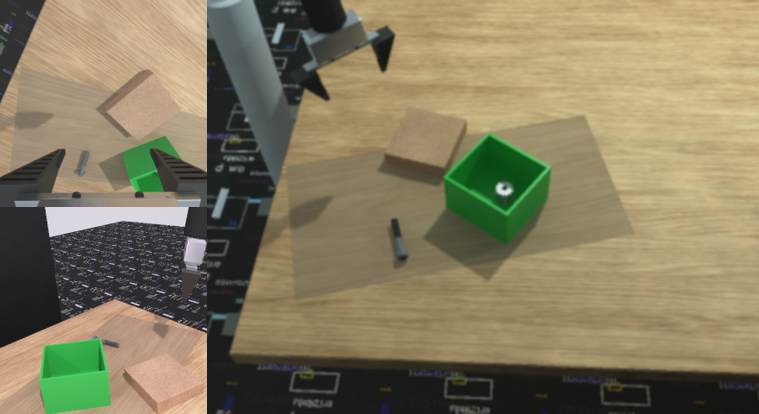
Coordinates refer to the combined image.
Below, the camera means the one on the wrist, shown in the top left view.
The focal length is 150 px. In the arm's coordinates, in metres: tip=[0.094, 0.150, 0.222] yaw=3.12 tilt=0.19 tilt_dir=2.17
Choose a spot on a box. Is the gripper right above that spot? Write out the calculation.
Box: at (142, 106)
Going straight down, the gripper lands at: (98, 92)
Error right in the image ~ 0.073 m
Error up in the image ~ -0.019 m
Image right, in the arm's axes = (cos(yaw), sin(yaw)) = (cos(3.12), sin(3.12)) = (-1.000, 0.022)
Image up, in the arm's axes = (-sin(yaw), cos(yaw)) = (-0.022, -1.000)
Move = error right * image right + error up * image up = 0.073 * (-1.000, 0.022) + (-0.019) * (-0.022, -1.000) = (-0.073, 0.021) m
New position = tip + move = (0.094, 0.150) + (-0.073, 0.021) = (0.021, 0.171) m
Length of the move = sqrt((-0.073)**2 + 0.021**2) = 0.076 m
Lined up (within 0.02 m)? 0.076 >= 0.02, so no
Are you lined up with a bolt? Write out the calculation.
Bolt: at (83, 165)
Going straight down, the gripper lands at: (98, 92)
Error right in the image ~ -0.037 m
Error up in the image ~ -0.157 m
Image right, in the arm's axes = (cos(yaw), sin(yaw)) = (cos(3.12), sin(3.12)) = (-1.000, 0.022)
Image up, in the arm's axes = (-sin(yaw), cos(yaw)) = (-0.022, -1.000)
Move = error right * image right + error up * image up = -0.037 * (-1.000, 0.022) + (-0.157) * (-0.022, -1.000) = (0.040, 0.156) m
New position = tip + move = (0.094, 0.150) + (0.040, 0.156) = (0.134, 0.306) m
Length of the move = sqrt(0.040**2 + 0.156**2) = 0.161 m
Lined up (within 0.02 m)? 0.161 >= 0.02, so no
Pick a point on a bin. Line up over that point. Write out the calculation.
Bin: at (145, 165)
Going straight down, the gripper lands at: (98, 92)
Error right in the image ~ 0.081 m
Error up in the image ~ -0.129 m
Image right, in the arm's axes = (cos(yaw), sin(yaw)) = (cos(3.12), sin(3.12)) = (-1.000, 0.022)
Image up, in the arm's axes = (-sin(yaw), cos(yaw)) = (-0.022, -1.000)
Move = error right * image right + error up * image up = 0.081 * (-1.000, 0.022) + (-0.129) * (-0.022, -1.000) = (-0.078, 0.131) m
New position = tip + move = (0.094, 0.150) + (-0.078, 0.131) = (0.016, 0.281) m
Length of the move = sqrt((-0.078)**2 + 0.131**2) = 0.152 m
Lined up before the move (within 0.02 m)? 0.152 >= 0.02, so no
